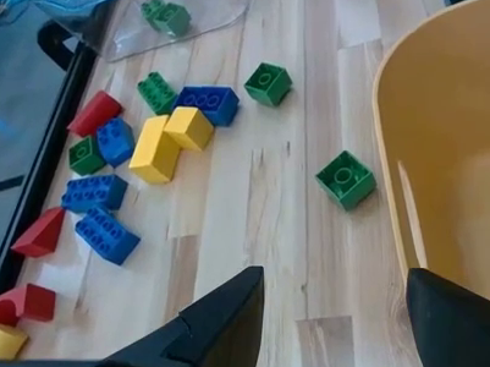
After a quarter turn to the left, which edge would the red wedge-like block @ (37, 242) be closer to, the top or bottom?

bottom

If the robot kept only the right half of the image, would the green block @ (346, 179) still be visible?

yes

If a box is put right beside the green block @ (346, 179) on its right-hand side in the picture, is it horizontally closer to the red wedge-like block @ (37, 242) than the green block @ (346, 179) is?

no

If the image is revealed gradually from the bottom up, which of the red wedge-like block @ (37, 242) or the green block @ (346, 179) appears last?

the green block

